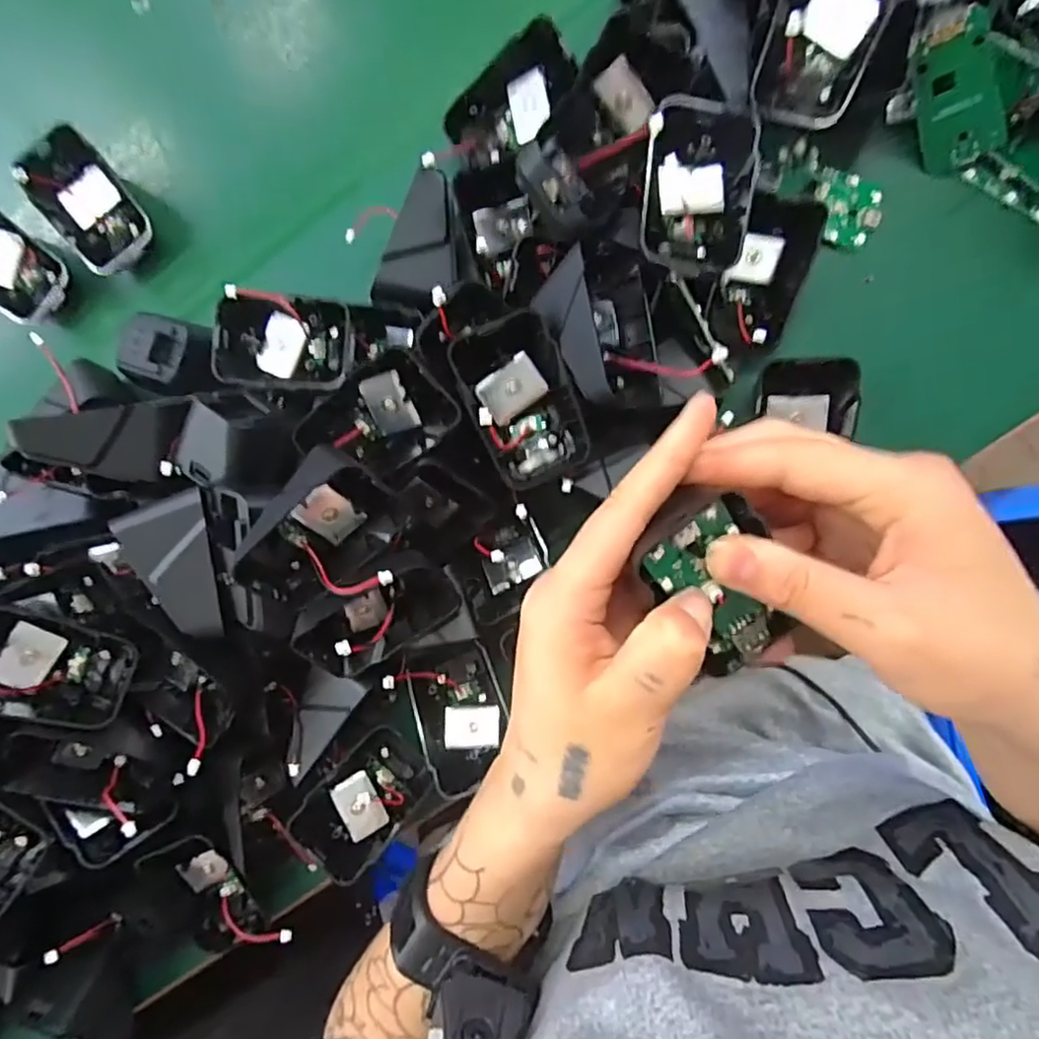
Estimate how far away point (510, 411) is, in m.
0.274
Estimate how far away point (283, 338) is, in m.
0.313
